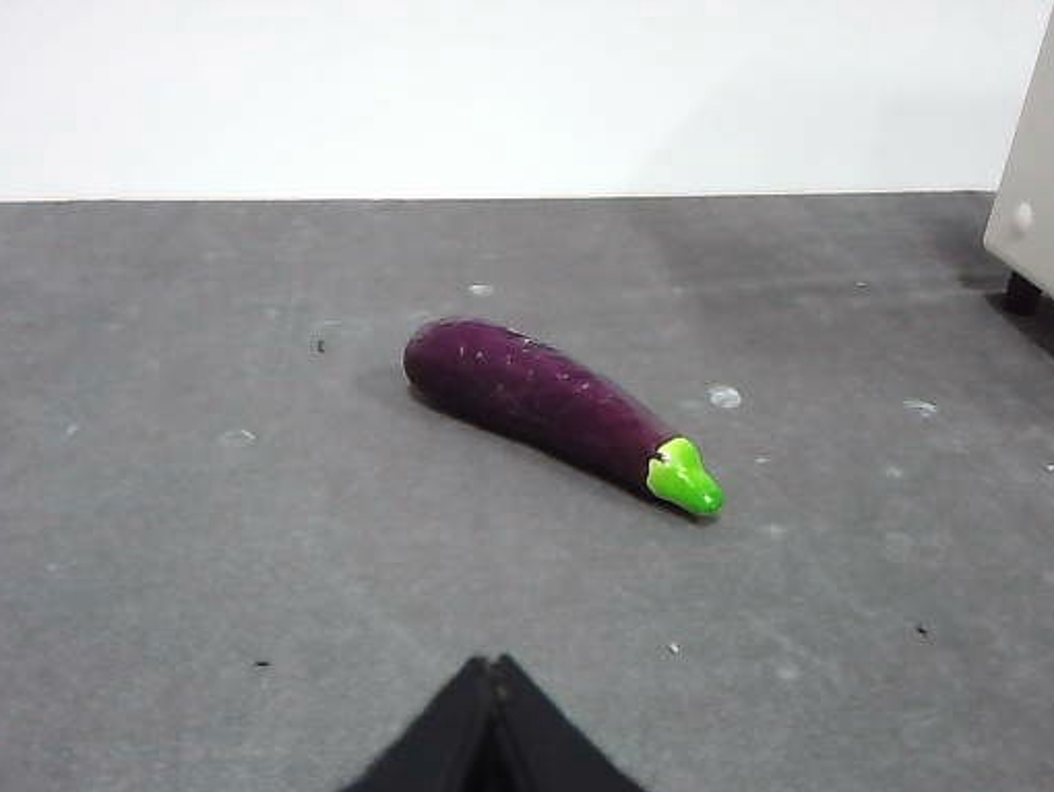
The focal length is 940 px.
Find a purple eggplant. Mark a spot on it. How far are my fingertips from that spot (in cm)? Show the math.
Where the fingertips would meet: pixel (496, 723), depth ~ 12.3 cm
Purple eggplant: pixel (559, 408), depth ~ 39.4 cm
Forward = object depth - fingertip depth = 39.4 - 12.3 = 27.1 cm
Right of the fingertips ~ 2.9 cm
Down from the fingertips ~ -6.7 cm
Distance = sqrt(forward**2 + right**2 + down**2) = sqrt(27.1**2 + 2.9**2 + (-6.7)**2) = 28.1 cm
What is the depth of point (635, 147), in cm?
73.4
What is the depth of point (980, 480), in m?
0.399
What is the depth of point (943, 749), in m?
0.276
